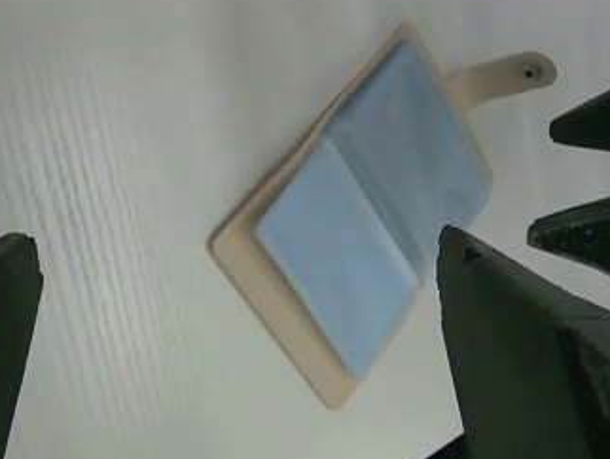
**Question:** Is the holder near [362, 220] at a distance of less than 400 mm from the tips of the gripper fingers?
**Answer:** yes

